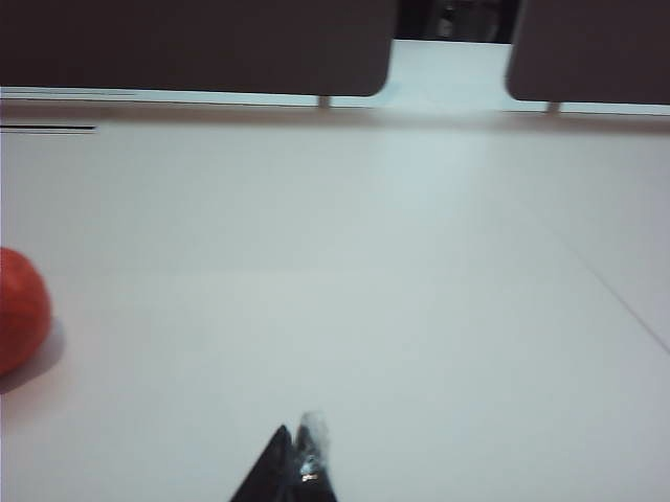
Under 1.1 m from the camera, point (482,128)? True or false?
True.
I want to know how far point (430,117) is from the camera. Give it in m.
I'd estimate 0.804 m.
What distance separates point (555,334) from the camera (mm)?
I'd say 348 mm.
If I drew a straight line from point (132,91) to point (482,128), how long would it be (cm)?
About 56.6 cm, straight-line.
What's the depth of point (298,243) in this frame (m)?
It's about 0.435 m away.
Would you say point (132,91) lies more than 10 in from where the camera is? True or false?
True.
